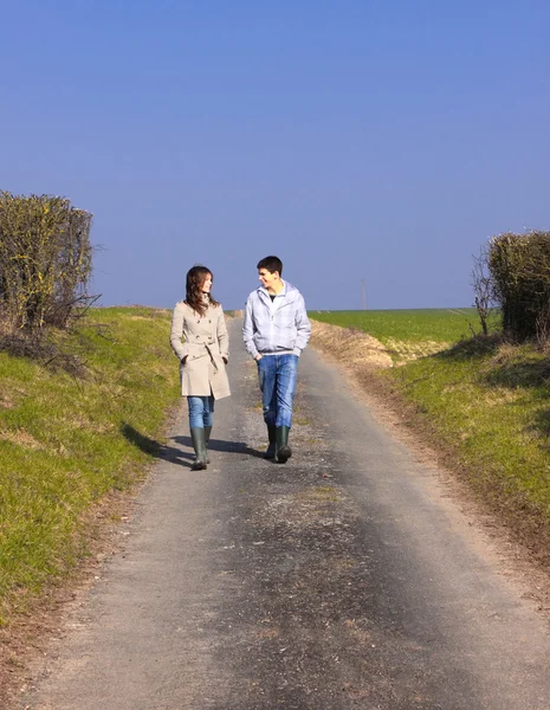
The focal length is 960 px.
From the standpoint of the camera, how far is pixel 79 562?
306 inches

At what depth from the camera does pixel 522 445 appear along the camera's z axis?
12.8 metres

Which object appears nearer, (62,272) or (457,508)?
(457,508)

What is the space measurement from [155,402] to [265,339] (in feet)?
21.3

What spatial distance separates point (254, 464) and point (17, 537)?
15.4 feet

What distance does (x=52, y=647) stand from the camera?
5.87 metres

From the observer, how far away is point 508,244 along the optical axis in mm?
22719

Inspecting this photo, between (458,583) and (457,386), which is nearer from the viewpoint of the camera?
(458,583)

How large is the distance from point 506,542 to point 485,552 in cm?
46

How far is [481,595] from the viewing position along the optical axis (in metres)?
6.93

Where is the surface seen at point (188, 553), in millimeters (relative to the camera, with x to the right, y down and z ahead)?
(-723, 1658, 8023)

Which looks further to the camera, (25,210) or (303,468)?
(25,210)

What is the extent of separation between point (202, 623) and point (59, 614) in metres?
1.02

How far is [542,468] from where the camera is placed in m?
11.3

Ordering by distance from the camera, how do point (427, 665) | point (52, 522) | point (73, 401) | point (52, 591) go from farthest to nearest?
point (73, 401)
point (52, 522)
point (52, 591)
point (427, 665)

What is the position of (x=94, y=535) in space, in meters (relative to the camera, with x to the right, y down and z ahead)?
(-1.62, 1.62, 8.60)

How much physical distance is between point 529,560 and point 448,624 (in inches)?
77.9

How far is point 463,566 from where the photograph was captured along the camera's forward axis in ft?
25.3

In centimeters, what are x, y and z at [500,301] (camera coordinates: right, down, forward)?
(561, -134, 2381)

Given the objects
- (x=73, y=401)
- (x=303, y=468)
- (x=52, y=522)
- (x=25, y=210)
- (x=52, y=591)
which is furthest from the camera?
(x=25, y=210)

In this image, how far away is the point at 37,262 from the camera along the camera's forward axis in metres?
19.3

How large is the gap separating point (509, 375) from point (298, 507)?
10237 mm

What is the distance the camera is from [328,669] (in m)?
5.41
